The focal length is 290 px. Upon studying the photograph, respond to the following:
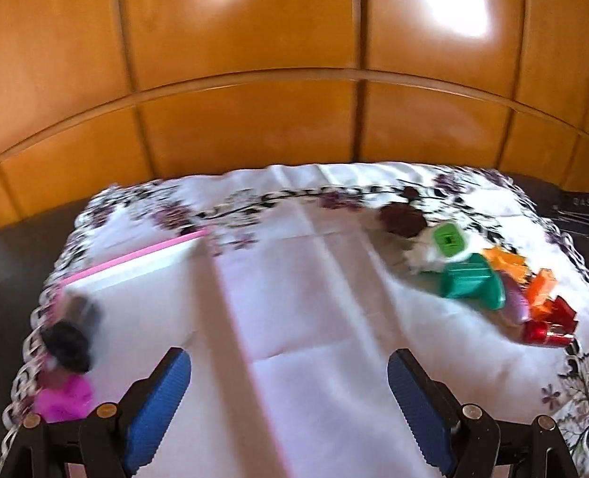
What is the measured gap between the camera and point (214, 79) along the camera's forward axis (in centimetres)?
41.1

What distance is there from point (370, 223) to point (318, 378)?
0.699 feet

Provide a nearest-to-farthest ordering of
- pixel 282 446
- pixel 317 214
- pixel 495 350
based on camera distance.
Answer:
pixel 282 446 → pixel 495 350 → pixel 317 214

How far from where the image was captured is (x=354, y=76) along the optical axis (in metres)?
0.438

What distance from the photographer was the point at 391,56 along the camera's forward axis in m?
0.416

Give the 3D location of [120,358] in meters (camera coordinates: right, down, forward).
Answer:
(-0.156, 0.103, 0.209)

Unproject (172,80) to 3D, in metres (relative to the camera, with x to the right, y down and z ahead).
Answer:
(-0.195, -0.266, 0.394)

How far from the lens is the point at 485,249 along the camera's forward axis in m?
0.304

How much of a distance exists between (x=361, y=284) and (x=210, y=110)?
372 mm

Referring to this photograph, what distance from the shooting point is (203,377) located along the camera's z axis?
20.0cm

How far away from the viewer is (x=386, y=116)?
492 mm

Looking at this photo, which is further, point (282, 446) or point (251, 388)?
point (251, 388)

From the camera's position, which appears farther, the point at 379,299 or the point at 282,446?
the point at 379,299

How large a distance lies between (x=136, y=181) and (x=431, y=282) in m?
0.523

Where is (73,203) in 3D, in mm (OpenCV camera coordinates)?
(-434, -84, 449)

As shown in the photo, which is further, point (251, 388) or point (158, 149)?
point (158, 149)

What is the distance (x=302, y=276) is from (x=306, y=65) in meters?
0.351

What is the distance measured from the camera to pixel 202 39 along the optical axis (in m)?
0.360

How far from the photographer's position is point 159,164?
483 millimetres

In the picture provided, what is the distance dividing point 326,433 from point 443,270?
0.199 metres

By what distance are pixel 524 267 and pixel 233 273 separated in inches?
13.56

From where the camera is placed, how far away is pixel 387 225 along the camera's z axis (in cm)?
32.2

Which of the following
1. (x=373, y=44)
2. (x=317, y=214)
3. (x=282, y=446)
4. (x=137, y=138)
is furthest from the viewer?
(x=137, y=138)
